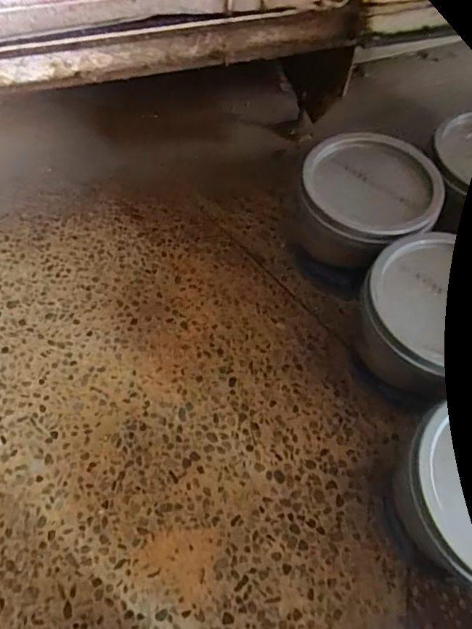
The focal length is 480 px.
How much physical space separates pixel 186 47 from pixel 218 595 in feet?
1.45

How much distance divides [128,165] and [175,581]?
449 millimetres

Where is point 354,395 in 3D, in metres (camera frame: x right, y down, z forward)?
(0.108, 0.074, 0.433)

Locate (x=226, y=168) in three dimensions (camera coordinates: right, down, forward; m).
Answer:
(-0.011, -0.176, 0.574)

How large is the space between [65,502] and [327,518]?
21.1 centimetres

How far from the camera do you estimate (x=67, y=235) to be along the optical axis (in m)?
0.51

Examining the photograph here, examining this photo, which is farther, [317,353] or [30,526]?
[317,353]

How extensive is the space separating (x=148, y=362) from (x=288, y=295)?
0.15 meters

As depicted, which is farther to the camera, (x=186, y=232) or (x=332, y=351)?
(x=186, y=232)

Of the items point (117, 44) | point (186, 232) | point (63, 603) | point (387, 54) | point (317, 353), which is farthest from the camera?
point (387, 54)

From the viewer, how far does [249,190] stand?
1.832 ft

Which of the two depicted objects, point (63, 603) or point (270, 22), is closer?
point (63, 603)

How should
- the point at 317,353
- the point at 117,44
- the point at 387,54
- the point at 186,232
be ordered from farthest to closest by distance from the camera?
the point at 387,54 → the point at 186,232 → the point at 317,353 → the point at 117,44

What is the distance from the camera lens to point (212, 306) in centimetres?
47.7

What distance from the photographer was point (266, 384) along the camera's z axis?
0.44 meters

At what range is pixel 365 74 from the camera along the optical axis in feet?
2.10

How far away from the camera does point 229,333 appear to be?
46.5cm

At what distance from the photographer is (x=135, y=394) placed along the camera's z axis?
430 mm

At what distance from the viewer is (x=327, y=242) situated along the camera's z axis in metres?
0.45

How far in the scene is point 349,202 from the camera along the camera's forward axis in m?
0.41

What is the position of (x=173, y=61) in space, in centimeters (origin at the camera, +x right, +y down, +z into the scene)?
(-5.4, -21.9, 41.2)

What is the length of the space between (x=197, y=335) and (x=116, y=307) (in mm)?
86

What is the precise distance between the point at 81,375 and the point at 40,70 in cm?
26.2
